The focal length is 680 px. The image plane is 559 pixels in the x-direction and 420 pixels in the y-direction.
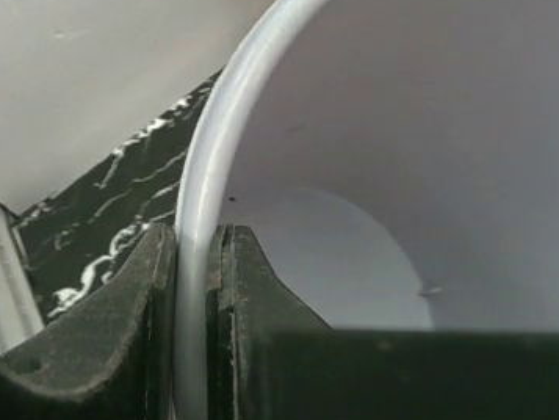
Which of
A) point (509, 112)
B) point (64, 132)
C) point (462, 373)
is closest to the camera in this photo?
point (462, 373)

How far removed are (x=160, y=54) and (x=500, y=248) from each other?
1.745 feet

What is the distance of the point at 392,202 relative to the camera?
9.62 inches

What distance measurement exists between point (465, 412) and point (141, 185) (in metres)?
0.647

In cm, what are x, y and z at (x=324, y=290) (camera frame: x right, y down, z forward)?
(1.5, 2.7, 23.7)

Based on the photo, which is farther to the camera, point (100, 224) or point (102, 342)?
point (100, 224)

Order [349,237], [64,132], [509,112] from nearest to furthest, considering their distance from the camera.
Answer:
1. [509,112]
2. [349,237]
3. [64,132]

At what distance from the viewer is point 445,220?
245mm

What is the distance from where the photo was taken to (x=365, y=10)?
0.180 metres

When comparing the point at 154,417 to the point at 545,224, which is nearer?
the point at 154,417

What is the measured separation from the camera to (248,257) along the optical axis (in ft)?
0.383

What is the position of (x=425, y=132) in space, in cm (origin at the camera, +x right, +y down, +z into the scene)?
(4.8, -2.6, 22.8)

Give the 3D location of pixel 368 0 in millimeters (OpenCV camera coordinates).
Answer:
(23, -55, 176)

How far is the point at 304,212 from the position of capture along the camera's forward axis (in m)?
0.235

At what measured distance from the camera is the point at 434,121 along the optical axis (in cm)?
22.5

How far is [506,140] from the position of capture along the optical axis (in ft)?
0.747

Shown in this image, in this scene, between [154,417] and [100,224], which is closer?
[154,417]

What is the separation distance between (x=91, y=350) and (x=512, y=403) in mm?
55

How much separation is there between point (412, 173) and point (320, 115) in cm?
4.6

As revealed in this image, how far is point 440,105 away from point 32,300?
51.6 centimetres

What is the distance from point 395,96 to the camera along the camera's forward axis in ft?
0.707

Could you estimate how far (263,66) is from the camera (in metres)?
0.141

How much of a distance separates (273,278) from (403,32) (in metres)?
0.112
